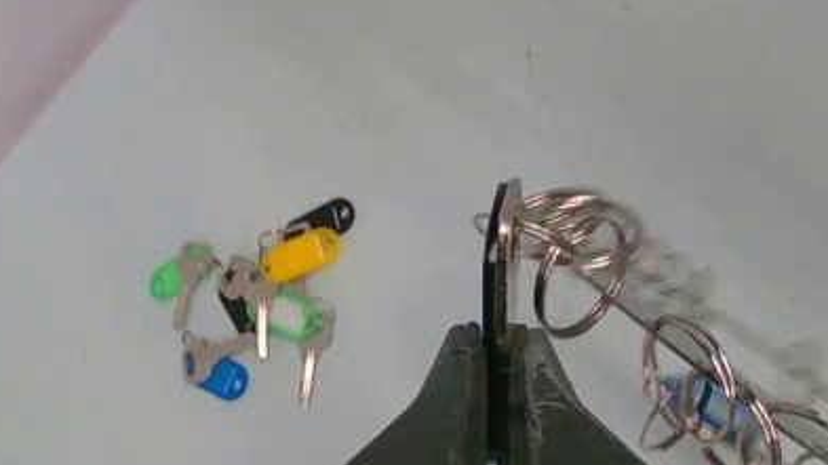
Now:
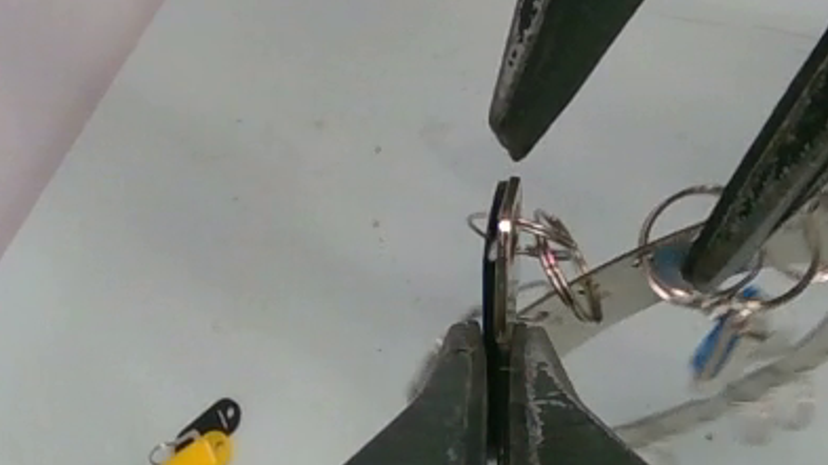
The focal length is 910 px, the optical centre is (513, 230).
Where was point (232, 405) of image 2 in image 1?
[347, 205]
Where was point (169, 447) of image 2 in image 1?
[279, 233]
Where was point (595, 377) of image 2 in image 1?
[733, 260]
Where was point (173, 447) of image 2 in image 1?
[283, 234]
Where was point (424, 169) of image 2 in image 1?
[590, 6]
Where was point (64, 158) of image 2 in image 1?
out of view
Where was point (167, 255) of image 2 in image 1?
[299, 41]
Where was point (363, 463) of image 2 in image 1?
on the gripper
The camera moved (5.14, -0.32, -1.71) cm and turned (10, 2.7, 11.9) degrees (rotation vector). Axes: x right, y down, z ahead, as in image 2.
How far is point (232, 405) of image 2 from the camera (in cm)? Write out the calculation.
Same point in image 1: (347, 205)
Lens distortion: small
Corrected for the turn = (347, 205) rotated by (-10, -2.7, -11.9) degrees = (315, 405)
Parallax in x = 315 − 232 = 83 px
Pixels from centre = 315 − 513 = -198 px
Depth = (focal length × move right − pixels from centre × move ahead) / parallax = (910 × 5.14 − (-198) × (-1.71)) / 83 = (4677.4 − 338.58) / 83 = 4338.82 / 83 = 52.3 cm
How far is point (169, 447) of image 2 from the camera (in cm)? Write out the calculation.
Same point in image 1: (279, 233)
Lens distortion: small
Corrected for the turn = (279, 233) rotated by (-10, -2.7, -11.9) degrees = (250, 448)
Parallax in x = 250 − 169 = 81 px
Pixels from centre = 250 − 513 = -263 px
Depth = (focal length × move right − pixels from centre × move ahead) / parallax = (910 × 5.14 − (-263) × (-1.71)) / 81 = (4677.4 − 449.73) / 81 = 4227.67 / 81 = 52.2 cm
